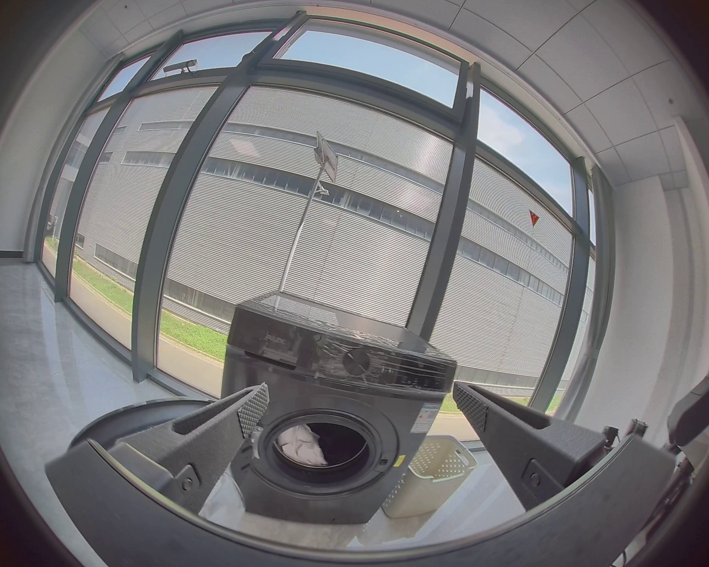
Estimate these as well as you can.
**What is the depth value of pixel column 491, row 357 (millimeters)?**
Looks like 1108 mm.

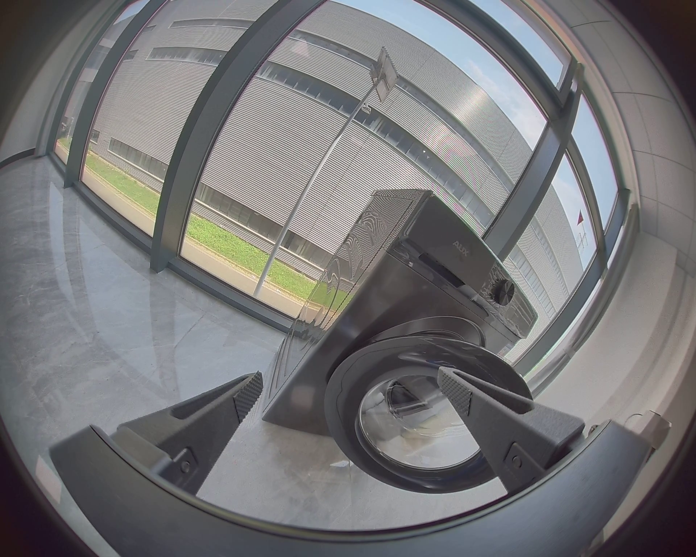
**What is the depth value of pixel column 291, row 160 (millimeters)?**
Looks like 734 mm.

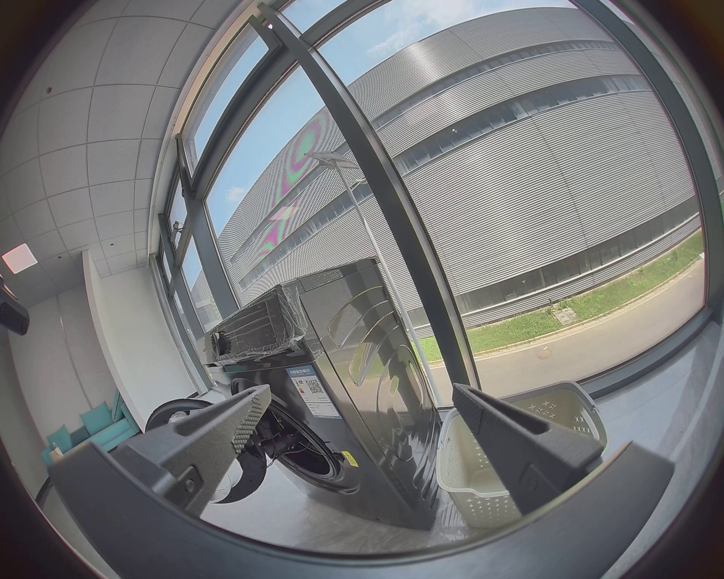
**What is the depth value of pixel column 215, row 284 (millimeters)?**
Looks like 1358 mm.

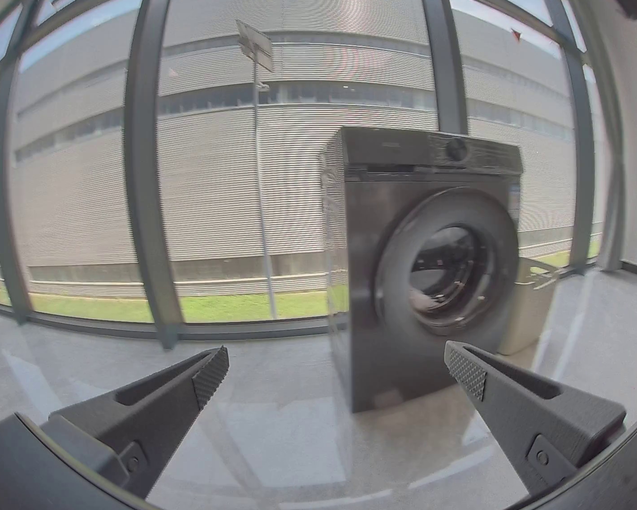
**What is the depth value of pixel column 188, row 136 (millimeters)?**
Looks like 926 mm.

